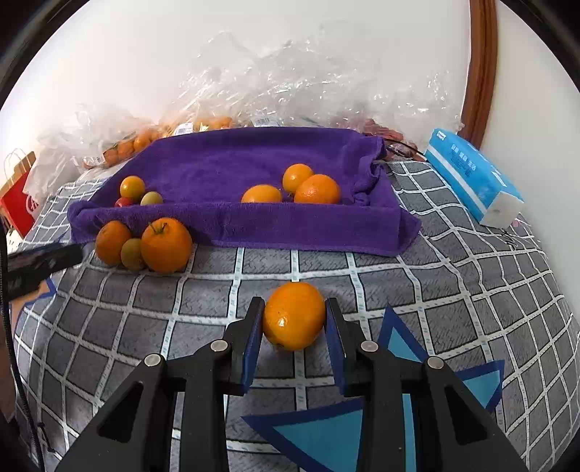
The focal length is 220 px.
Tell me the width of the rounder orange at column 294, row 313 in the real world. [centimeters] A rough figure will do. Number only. 3
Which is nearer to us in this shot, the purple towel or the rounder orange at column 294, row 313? rounder orange
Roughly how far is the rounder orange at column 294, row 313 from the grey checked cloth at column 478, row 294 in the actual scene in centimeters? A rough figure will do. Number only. 15
